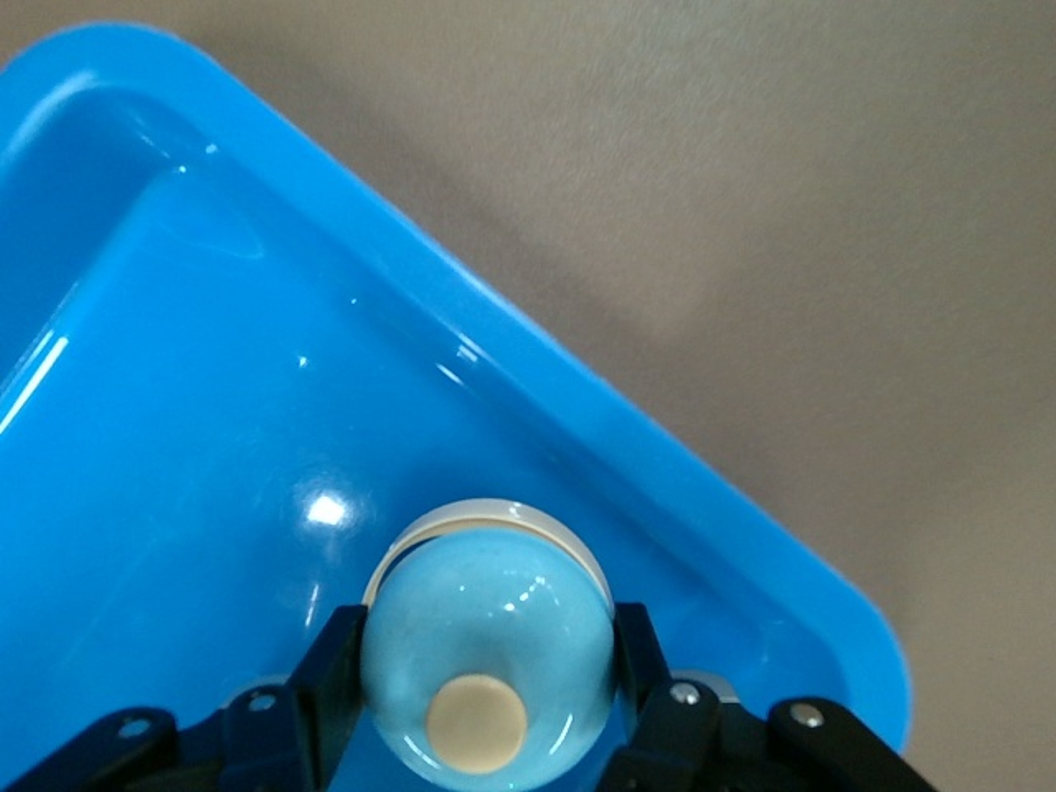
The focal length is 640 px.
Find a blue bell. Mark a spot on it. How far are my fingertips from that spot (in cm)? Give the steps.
Where the fingertips would meet: pixel (489, 631), depth ≈ 16.4 cm
Blue bell: pixel (482, 639), depth ≈ 12.6 cm
Ahead = object depth − fingertip depth = 12.6 − 16.4 = -3.8 cm
Right of the fingertips ≈ 0.1 cm
Down from the fingertips ≈ -1.2 cm
Distance = √(ahead² + right² + down²) = √((-3.8)² + 0.1² + (-1.2)²) = 4.0 cm
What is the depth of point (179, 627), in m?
0.186
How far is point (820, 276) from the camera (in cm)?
17.4
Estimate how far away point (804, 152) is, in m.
0.171
